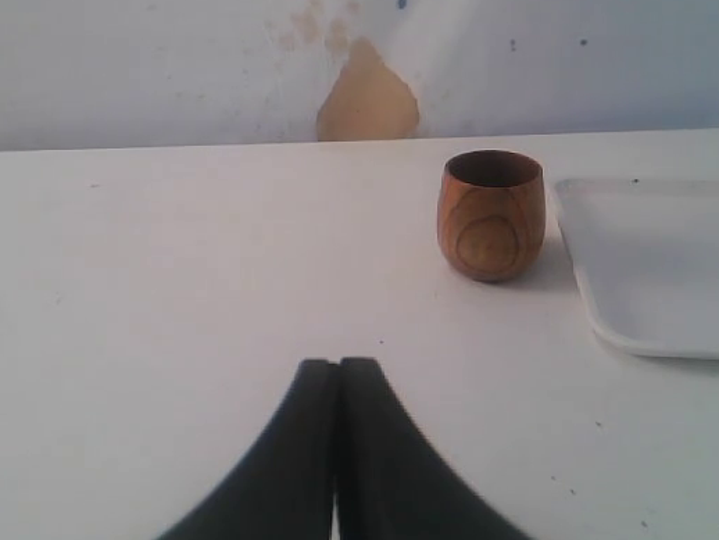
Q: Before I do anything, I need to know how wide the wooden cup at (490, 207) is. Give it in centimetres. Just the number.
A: 6.1
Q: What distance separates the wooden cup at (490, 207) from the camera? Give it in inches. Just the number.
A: 15.2
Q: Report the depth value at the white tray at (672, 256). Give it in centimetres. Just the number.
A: 42.8
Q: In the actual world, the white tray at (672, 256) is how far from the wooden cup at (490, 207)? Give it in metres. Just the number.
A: 0.132
